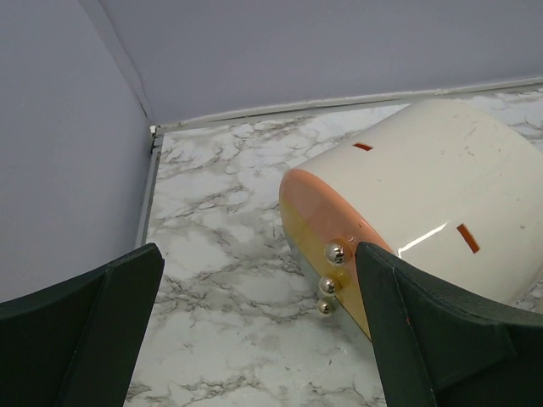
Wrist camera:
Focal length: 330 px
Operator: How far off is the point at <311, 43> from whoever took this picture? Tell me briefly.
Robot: 0.602 m, roughly.
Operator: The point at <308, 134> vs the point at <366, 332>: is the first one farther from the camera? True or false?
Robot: true
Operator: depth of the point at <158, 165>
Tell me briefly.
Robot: Maybe 0.650 m.
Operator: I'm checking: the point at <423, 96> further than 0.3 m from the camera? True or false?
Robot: true
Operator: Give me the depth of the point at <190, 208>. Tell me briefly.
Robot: Somewhere near 0.576 m.
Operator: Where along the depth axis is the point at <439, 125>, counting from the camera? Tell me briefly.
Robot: Roughly 0.292 m from the viewpoint.
